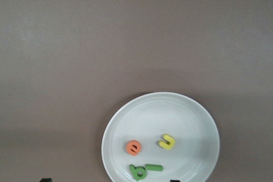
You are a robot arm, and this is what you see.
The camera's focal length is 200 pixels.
For the orange letter at (x=134, y=148), the width is 26 millimeters.
The distance between the camera and the orange letter at (x=134, y=148) comes out to 348 millimeters.
The depth at the beige plate at (x=196, y=141) is 347 millimeters.
